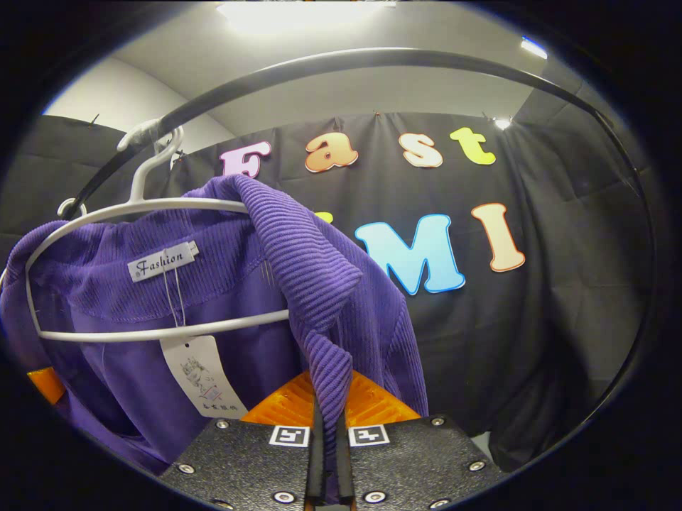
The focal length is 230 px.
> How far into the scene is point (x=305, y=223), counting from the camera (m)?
0.123
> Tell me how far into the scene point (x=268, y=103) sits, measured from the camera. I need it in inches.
73.2
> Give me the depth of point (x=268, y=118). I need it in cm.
213.9
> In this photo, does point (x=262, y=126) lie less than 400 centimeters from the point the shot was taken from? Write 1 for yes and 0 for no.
1
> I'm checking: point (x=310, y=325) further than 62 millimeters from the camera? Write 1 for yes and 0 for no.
1
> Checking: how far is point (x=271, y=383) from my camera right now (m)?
0.130
